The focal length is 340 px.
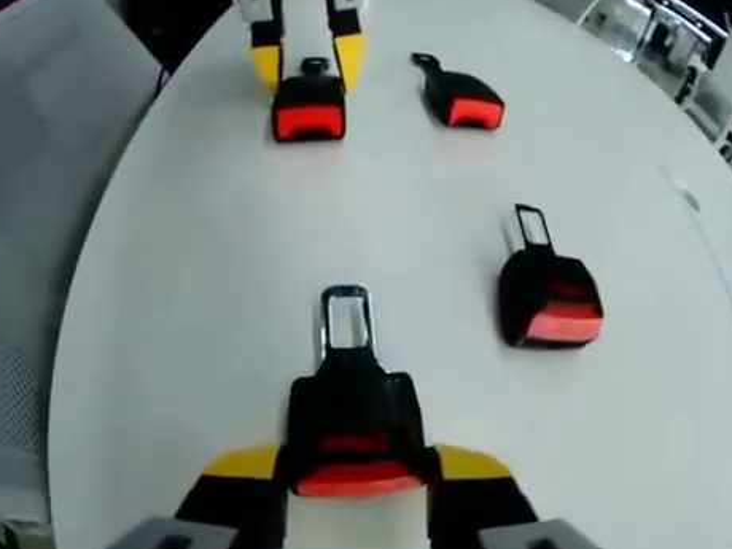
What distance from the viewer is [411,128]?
0.240 meters

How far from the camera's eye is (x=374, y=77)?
0.286 m

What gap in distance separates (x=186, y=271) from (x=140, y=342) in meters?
0.046

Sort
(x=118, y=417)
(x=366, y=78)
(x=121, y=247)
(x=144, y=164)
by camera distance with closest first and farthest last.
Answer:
(x=118, y=417)
(x=121, y=247)
(x=144, y=164)
(x=366, y=78)

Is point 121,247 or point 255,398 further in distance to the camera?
point 121,247

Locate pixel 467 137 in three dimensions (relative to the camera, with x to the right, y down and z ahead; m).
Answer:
(0.080, -0.108, 0.241)

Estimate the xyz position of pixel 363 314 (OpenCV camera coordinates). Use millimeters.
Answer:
(-1, 19, 156)

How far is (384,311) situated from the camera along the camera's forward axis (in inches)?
6.26

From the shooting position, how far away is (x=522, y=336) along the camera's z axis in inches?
5.57

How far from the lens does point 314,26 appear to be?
379mm

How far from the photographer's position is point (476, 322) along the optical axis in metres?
0.160

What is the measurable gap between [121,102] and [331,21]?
0.731 feet

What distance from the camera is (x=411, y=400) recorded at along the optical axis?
0.394ft

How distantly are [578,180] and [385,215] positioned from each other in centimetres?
17.7

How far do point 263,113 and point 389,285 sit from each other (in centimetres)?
18.2

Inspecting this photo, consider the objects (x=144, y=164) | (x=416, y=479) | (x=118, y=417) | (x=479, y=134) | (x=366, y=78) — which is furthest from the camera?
(x=366, y=78)

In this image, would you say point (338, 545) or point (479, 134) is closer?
point (338, 545)

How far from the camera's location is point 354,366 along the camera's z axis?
0.425 feet

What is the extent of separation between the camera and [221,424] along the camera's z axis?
12.5 cm

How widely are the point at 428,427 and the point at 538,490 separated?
0.214ft

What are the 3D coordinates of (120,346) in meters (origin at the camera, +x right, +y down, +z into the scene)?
(-0.127, 0.035, 0.138)

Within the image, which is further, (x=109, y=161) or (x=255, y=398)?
(x=109, y=161)

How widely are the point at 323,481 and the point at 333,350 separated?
0.185ft
